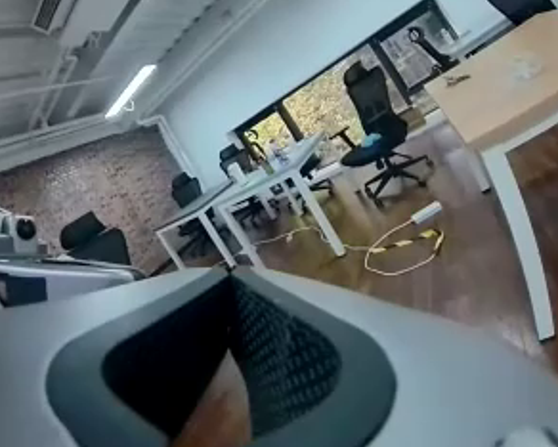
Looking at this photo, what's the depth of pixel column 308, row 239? 2.65 m, roughly.
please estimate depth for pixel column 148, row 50 Around 3.21 m.
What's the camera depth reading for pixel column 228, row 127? The camera is 4.35 m from pixel column 228, row 127.
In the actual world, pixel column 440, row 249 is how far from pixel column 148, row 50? Estimated: 4.01 m.
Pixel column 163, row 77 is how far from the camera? It's roughly 3.54 m from the lens.
